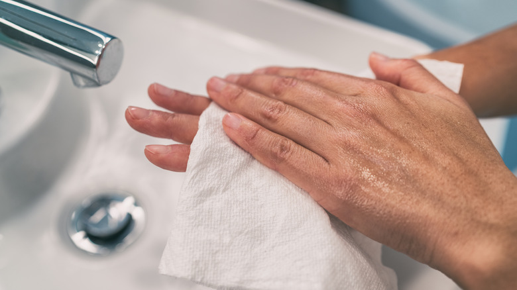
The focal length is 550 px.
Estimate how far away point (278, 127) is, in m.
0.39
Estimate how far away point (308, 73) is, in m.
0.43
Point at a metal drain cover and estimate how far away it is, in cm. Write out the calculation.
Pixel: (106, 223)
Endpoints: (68, 235), (144, 211)
Span in the image = √((144 − 68)² + (235 − 211)²) = 80 px
Physical span ≈ 6.3 cm
Distance = focal length × physical span / span in the image = 550 × 6.3 / 80 = 43.3 cm
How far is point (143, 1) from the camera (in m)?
0.52
